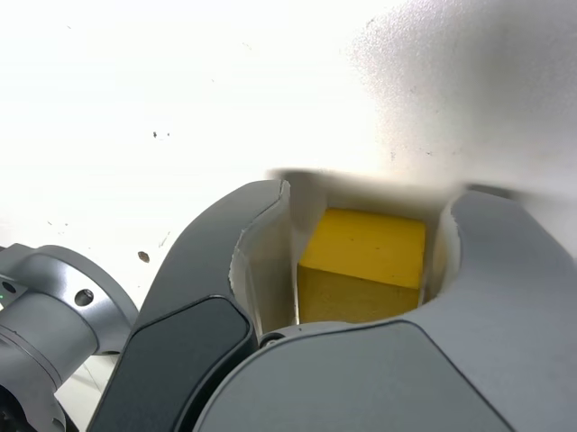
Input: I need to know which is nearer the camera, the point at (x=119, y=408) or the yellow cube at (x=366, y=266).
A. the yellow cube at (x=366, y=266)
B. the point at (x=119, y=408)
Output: B.
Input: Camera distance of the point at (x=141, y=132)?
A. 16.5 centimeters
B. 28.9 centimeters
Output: A.
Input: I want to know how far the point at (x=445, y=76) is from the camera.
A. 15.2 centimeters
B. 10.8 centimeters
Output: B.
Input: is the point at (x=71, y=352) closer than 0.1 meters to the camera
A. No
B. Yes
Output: A.
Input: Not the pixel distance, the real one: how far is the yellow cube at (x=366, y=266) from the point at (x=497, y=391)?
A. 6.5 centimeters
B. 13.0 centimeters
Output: A.
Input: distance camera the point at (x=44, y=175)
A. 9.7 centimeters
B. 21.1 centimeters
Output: B.
